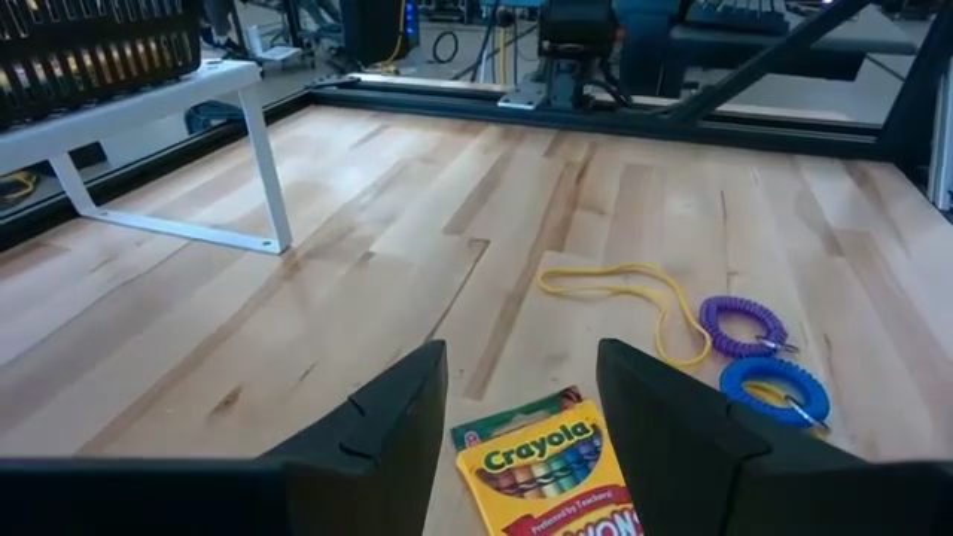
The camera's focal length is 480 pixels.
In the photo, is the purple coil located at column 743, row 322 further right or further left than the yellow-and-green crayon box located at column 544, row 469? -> Right.
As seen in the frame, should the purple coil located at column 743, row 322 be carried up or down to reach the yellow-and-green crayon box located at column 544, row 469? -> Down.
